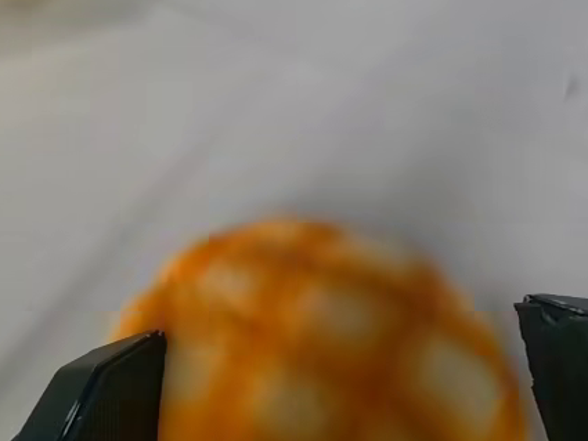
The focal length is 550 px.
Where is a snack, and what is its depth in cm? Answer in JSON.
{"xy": [325, 398], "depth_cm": 8.4}
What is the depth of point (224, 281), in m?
0.097
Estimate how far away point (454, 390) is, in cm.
8.8
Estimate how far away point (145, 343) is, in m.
0.089
